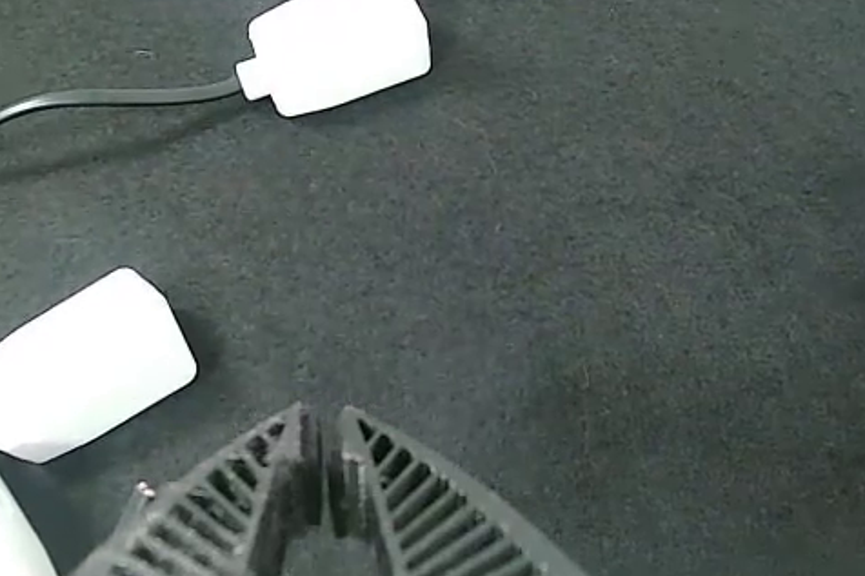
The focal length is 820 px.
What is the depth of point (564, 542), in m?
0.186
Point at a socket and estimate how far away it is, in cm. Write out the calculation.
Location: (84, 364)
Endpoints: (39, 317), (107, 431)
Size in the image = √((107 - 39)² + (431 - 317)²) = 133 px
True size ≈ 3.3 cm
Distance from the camera = focal length · true size / size in the image = 820 · 3.3 / 133 = 20.3 cm
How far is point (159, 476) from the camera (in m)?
0.205
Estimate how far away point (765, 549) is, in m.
0.181
